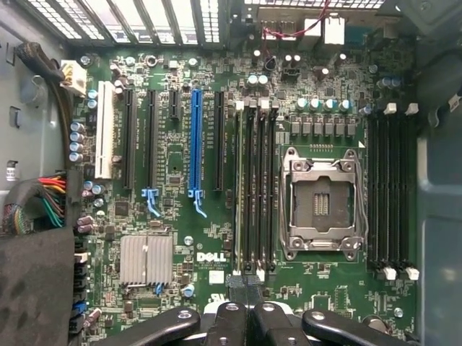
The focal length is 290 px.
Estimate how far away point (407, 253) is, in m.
0.26
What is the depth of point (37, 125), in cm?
22.6
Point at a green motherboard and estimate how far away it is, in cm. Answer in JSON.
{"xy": [181, 143], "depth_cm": 26.3}
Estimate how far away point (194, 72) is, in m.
0.27
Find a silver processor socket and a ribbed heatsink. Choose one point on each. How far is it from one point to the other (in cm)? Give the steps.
Silver processor socket: pixel (322, 206), depth ~ 26.3 cm
Ribbed heatsink: pixel (147, 257), depth ~ 25.0 cm
Difference in the image plane ~ 16.4 cm
Depth difference = 26.3 - 25.0 = 1.3 cm
Total distance = sqrt(difference in the image plane**2 + depth difference**2) = sqrt(16.4**2 + 1.3**2) = 16.5 cm
